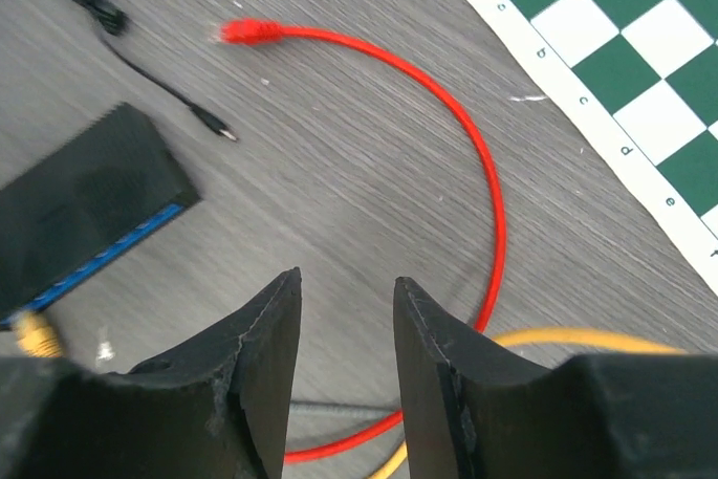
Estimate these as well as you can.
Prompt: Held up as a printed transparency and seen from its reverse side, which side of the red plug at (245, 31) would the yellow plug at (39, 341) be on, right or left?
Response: Right.

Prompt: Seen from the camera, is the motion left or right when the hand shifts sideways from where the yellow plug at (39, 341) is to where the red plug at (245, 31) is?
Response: Right.

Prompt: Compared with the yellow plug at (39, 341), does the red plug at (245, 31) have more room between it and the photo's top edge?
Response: No.

